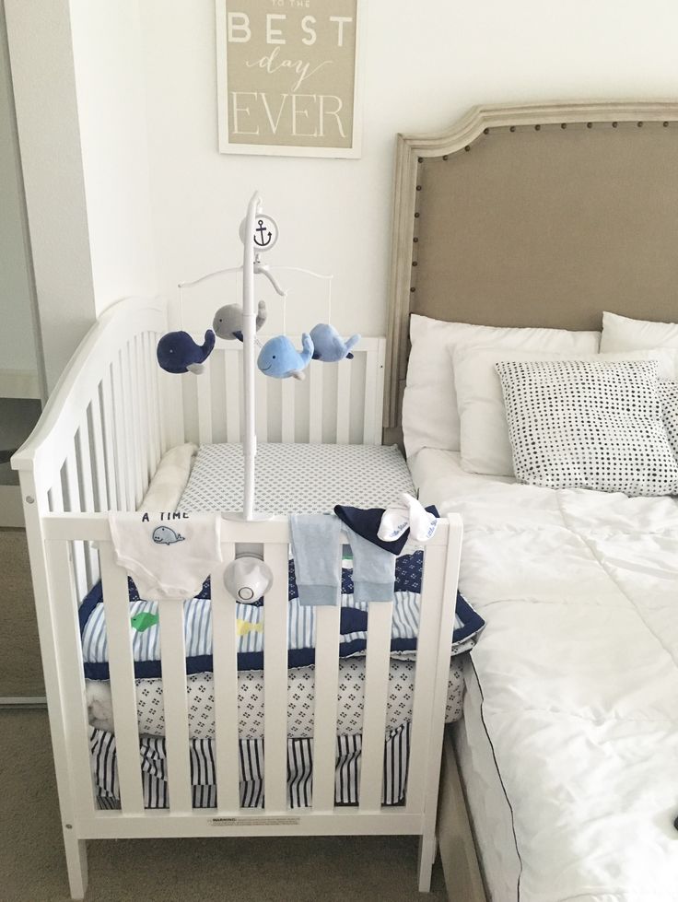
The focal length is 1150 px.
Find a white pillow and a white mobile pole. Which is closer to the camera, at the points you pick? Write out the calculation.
White pillow: pixel (439, 376), depth ~ 332.4 cm
White mobile pole: pixel (248, 357), depth ~ 206.3 cm
Depths: 206.3 < 332.4
Answer: white mobile pole
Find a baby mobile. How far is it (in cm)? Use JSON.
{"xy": [245, 333], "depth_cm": 207.6}
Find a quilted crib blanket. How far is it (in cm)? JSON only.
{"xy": [256, 626], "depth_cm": 233.5}
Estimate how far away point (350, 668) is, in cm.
229.8
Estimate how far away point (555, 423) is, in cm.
294.3
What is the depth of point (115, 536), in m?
2.072
